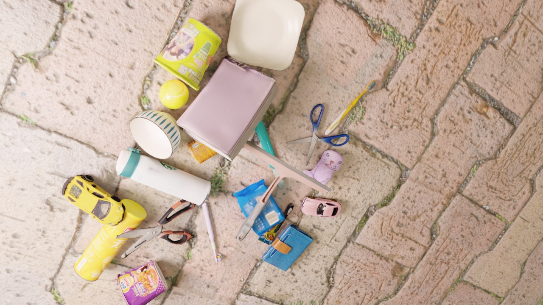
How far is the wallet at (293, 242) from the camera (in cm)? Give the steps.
Edge pixels: (302, 230), (272, 265)
Physical span ≈ 13.2 cm
Span in pixels = √((302 − 272)² + (265 − 230)²) = 46 px
Focal length ≈ 390 px
Depth = focal length × physical span ÷ span in pixels = 390 × 13.2 ÷ 46 = 111.9 cm
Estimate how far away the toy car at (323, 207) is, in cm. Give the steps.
Edge pixels: (301, 205), (341, 209)
Physical span ≈ 11.5 cm
Span in pixels = √((341 − 301)² + (209 − 205)²) = 40 px
Depth = focal length × physical span ÷ span in pixels = 390 × 11.5 ÷ 40 = 112.1 cm
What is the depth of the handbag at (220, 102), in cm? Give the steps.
Edge pixels: (256, 69), (203, 144)
Physical span ≈ 20.4 cm
Span in pixels = √((256 − 203)² + (144 − 69)²) = 92 px
Depth = focal length × physical span ÷ span in pixels = 390 × 20.4 ÷ 92 = 86.5 cm
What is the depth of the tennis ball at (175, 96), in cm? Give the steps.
Edge pixels: (158, 94), (189, 94)
Physical span ≈ 6.8 cm
Span in pixels = 189 − 158 = 31 px
Depth = focal length × physical span ÷ span in pixels = 390 × 6.8 ÷ 31 = 85.5 cm
